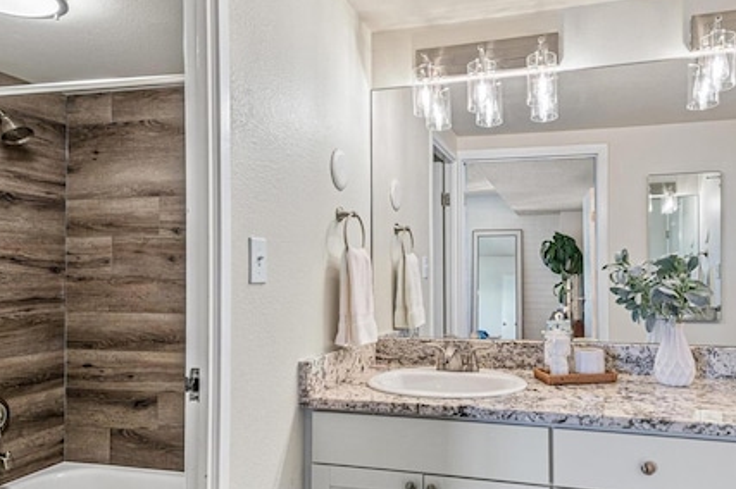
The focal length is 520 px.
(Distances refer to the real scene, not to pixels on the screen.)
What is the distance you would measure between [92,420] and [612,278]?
2336 millimetres

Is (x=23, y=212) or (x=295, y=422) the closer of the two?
(x=295, y=422)

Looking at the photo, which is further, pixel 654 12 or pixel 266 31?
pixel 654 12

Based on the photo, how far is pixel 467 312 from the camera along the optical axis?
2.03 meters

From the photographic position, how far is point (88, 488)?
2.47 meters

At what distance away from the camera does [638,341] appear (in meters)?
1.77

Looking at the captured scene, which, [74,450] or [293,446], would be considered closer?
[293,446]

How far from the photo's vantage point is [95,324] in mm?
2532

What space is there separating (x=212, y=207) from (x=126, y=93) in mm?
1540

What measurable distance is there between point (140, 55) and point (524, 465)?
2.15 m

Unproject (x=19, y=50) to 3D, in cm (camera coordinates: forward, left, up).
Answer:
(225, 131, 74)

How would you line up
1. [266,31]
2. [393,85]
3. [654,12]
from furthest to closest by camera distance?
[393,85] → [654,12] → [266,31]

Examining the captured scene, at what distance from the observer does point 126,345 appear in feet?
8.15

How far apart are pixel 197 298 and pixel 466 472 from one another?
2.79 ft

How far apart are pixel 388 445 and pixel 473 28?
1566 mm

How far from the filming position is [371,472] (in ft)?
5.00

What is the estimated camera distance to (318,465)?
5.25ft

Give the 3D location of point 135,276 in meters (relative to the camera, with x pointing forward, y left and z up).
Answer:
(2.49, 1.01, -0.15)

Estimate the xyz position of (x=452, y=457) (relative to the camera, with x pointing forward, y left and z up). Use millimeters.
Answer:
(1434, -243, -603)

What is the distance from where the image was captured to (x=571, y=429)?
1.31 meters

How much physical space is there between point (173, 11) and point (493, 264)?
1.47 m

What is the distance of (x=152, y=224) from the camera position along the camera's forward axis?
247 centimetres

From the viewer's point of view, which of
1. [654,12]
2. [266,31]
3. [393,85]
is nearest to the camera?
[266,31]
